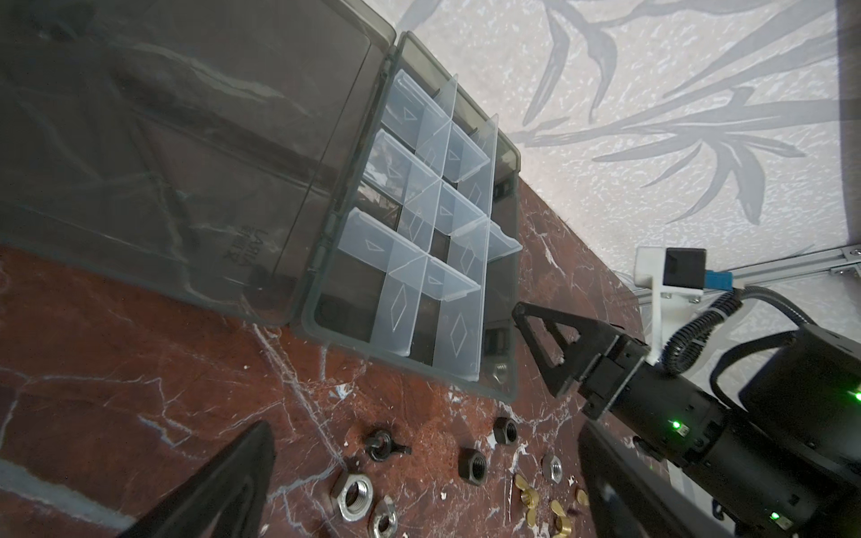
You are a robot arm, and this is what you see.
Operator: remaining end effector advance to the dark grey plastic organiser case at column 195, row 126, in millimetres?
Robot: 158 mm.
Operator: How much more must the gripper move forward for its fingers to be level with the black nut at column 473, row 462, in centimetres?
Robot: 10.7 cm.
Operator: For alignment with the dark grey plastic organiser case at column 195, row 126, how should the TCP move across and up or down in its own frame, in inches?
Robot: 6.0 in left and 3.0 in up.
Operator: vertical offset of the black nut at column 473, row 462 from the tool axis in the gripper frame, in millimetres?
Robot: 180 mm down.
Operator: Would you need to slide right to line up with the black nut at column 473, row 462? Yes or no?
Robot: Yes.
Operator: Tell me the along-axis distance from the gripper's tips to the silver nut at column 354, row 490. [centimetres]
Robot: 5.9 cm.
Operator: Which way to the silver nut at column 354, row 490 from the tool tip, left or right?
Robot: Left.
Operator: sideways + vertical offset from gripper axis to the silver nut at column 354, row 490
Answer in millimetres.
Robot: 49 mm left and 130 mm down.
